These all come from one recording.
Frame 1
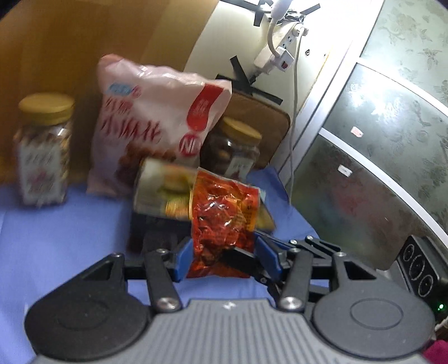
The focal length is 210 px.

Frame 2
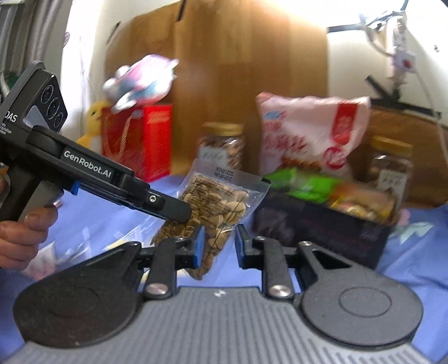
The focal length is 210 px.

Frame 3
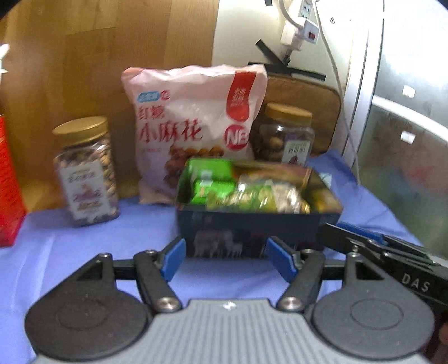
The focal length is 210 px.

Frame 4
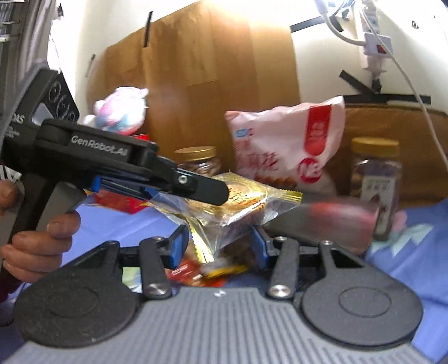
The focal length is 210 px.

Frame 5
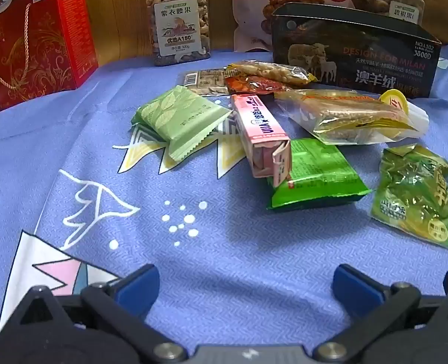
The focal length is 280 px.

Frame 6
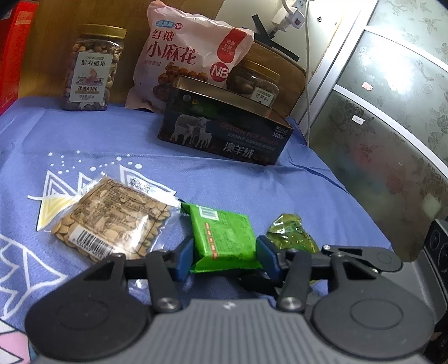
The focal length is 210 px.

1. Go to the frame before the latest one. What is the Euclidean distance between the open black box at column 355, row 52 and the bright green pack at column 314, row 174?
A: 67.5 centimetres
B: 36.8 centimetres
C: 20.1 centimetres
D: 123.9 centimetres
C
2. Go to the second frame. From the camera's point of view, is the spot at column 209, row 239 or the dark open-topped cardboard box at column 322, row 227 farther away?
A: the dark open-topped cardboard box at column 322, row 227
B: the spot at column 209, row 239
A
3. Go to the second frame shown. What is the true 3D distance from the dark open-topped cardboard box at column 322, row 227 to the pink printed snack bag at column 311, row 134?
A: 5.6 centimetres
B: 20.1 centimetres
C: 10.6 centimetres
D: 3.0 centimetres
B
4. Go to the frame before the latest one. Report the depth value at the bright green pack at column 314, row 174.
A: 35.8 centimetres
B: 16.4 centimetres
B
